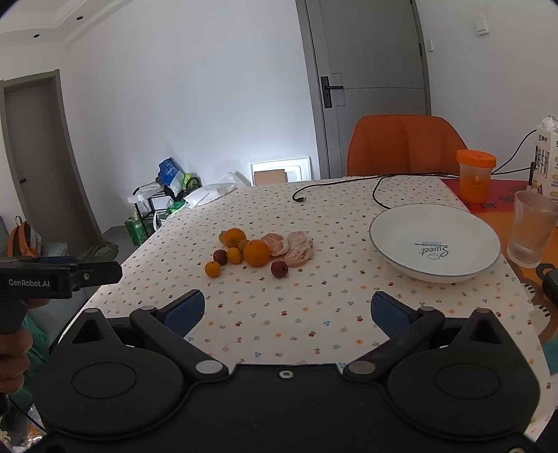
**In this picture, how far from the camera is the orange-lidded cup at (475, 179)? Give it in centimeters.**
46.2

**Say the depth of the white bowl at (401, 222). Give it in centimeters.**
41.1

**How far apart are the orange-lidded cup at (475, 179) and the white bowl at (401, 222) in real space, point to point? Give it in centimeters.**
25.3

